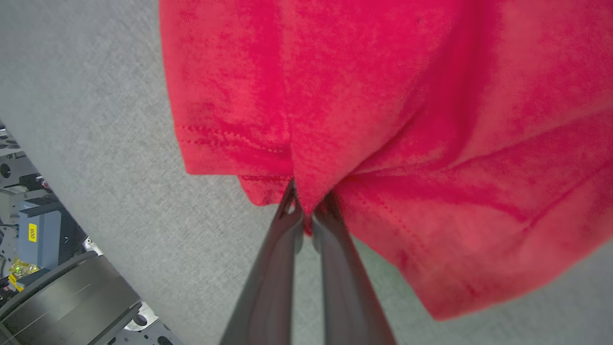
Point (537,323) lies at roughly 9.6 centimeters from the camera.
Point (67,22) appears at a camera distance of 10.2 centimeters.
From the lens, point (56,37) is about 10.3 centimeters away.
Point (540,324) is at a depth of 9.6 centimeters.
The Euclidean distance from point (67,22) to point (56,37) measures 0.9 centimeters.
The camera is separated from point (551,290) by 9.2 centimeters.
